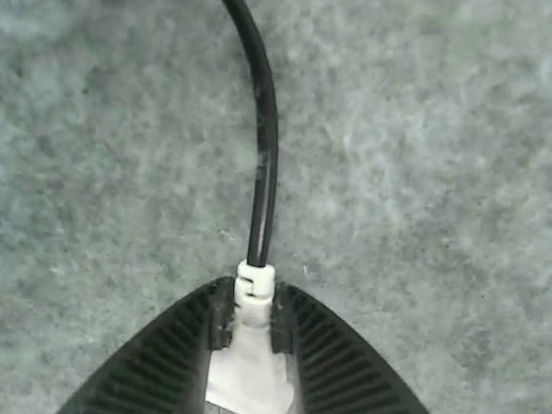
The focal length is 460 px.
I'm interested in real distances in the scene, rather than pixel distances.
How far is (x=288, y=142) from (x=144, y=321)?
63mm

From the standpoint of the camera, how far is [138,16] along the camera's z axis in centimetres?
9.8

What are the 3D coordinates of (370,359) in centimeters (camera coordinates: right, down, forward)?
(2.0, 3.2, 9.6)

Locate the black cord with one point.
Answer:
(265,150)

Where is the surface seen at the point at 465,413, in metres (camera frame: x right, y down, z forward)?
(0.056, 0.062, 0.134)

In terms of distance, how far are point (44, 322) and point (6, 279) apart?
0.049ft

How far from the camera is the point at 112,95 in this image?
4.08 inches

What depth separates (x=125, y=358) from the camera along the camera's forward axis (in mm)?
92

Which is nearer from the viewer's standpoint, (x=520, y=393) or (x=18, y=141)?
(x=18, y=141)

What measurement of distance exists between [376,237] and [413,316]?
0.086ft

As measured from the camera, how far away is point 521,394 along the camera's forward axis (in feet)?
0.431

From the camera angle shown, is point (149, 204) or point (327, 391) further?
point (149, 204)

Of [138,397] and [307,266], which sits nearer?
[138,397]

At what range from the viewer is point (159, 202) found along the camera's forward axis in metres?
0.112

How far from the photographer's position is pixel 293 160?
0.355ft

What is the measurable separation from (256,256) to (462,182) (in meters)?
0.053

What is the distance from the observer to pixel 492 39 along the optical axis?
0.324 ft

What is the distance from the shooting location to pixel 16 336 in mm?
126

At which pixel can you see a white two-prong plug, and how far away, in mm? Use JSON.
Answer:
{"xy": [247, 378], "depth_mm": 124}
